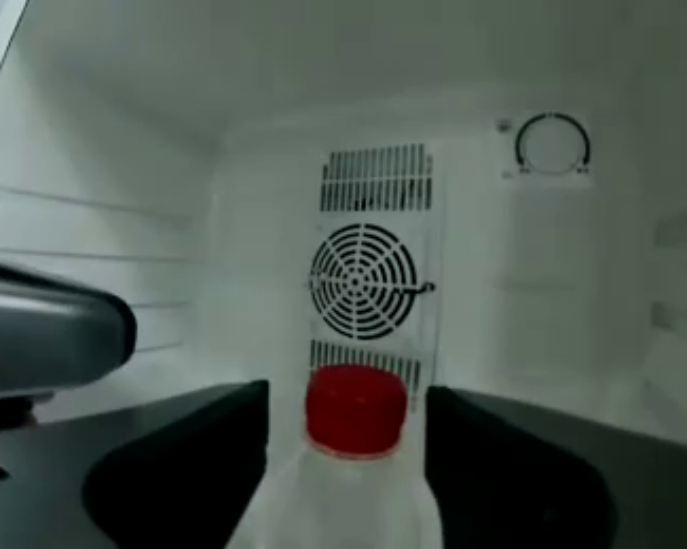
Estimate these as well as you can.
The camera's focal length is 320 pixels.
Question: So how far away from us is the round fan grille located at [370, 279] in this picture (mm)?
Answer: 207

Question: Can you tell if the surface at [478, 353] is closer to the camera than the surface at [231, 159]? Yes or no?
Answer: Yes.

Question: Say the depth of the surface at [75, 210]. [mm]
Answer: 191

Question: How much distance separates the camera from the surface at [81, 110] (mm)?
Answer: 175

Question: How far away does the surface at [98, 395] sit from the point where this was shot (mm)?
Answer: 223

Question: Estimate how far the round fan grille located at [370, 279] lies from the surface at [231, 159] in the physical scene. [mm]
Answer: 186

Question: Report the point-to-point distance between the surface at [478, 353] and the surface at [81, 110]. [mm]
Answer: 318

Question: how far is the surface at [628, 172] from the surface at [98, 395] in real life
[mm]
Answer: 400

